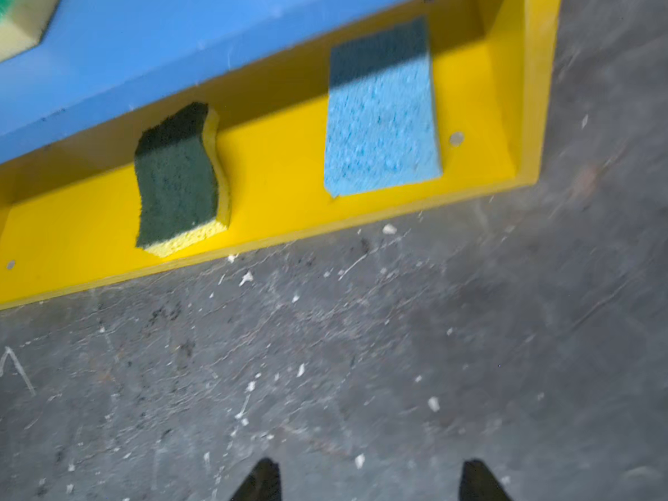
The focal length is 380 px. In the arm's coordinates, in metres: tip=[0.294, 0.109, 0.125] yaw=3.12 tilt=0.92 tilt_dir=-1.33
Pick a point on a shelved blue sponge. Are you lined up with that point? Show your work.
Shelved blue sponge: at (380, 114)
Spot straight below the gripper: (447, 457)
Offset right in the image ≈ -0.027 m
Offset up in the image ≈ 0.193 m
Image right, in the arm's axes = (cos(yaw), sin(yaw)) = (cos(3.12), sin(3.12)) = (-1.000, 0.022)
Image up, in the arm's axes = (-sin(yaw), cos(yaw)) = (-0.022, -1.000)
Move = offset right × image right + offset up × image up = -0.027 × (-1.000, 0.022) + 0.193 × (-0.022, -1.000) = (0.023, -0.194) m
Target = tip + move = (0.294, 0.109) + (0.023, -0.194) = (0.317, -0.085) m
Length of the move = √(0.023² + (-0.194)²) = 0.195 m
Lined up (within 0.02 m)? 0.195 ≥ 0.02, so no
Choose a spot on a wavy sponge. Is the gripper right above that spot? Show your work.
Wavy sponge: at (178, 168)
Spot straight below the gripper: (447, 457)
Offset right in the image ≈ -0.185 m
Offset up in the image ≈ 0.181 m
Image right, in the arm's axes = (cos(yaw), sin(yaw)) = (cos(3.12), sin(3.12)) = (-1.000, 0.022)
Image up, in the arm's axes = (-sin(yaw), cos(yaw)) = (-0.022, -1.000)
Move = offset right × image right + offset up × image up = -0.185 × (-1.000, 0.022) + 0.181 × (-0.022, -1.000) = (0.181, -0.185) m
Target = tip + move = (0.294, 0.109) + (0.181, -0.185) = (0.475, -0.076) m
Length of the move = √(0.181² + (-0.185)²) = 0.259 m
Lined up (within 0.02 m)? 0.259 ≥ 0.02, so no
